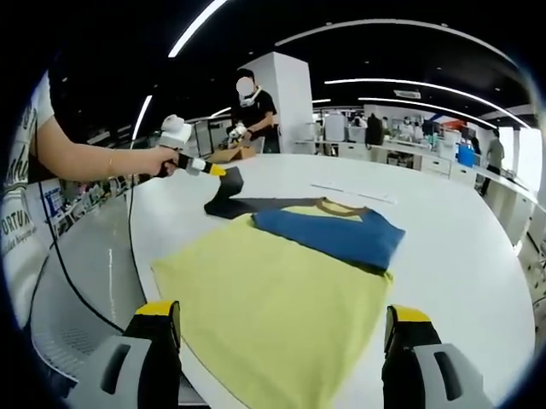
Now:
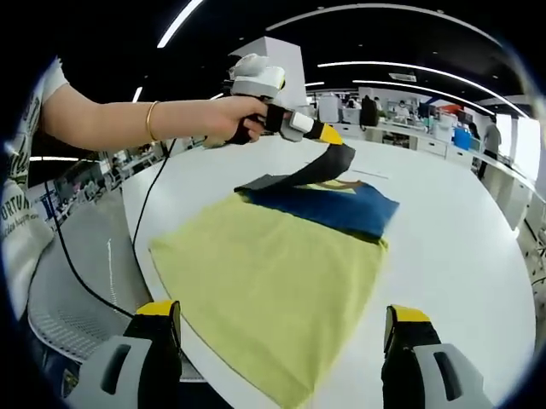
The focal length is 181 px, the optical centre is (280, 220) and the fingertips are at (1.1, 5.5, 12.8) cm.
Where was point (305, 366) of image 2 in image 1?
[306, 398]
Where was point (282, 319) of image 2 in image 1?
[286, 350]
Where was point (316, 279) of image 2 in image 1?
[320, 312]
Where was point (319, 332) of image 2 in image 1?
[321, 367]
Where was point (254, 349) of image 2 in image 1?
[257, 379]
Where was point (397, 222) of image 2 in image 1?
[402, 251]
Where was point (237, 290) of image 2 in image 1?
[240, 319]
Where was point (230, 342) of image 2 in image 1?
[233, 371]
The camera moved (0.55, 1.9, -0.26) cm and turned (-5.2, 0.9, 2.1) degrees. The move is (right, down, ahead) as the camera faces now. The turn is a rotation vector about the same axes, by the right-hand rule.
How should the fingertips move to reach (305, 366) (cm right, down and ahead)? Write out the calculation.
In image 1: (306, 398)
Lens distortion: too large to triangulate
Depth ≈ 11.9 cm
Right of the camera ≈ 2.2 cm
Down from the camera ≈ 12.8 cm
From the fingertips = (right, down, depth) - fingertips = (2.2, 12.8, 11.9) - (1.1, 5.5, 12.8) = (1.1, 7.3, -0.9) cm
Between the fingers? no
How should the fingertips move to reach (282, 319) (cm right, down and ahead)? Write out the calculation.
In image 1: (286, 350)
Lens distortion: too large to triangulate
Depth ≈ 16.4 cm
Right of the camera ≈ 0.2 cm
Down from the camera ≈ 10.0 cm
From the fingertips = (right, down, depth) - fingertips = (0.2, 10.0, 16.4) - (1.1, 5.5, 12.8) = (-0.9, 4.5, 3.6) cm
Between the fingers? no
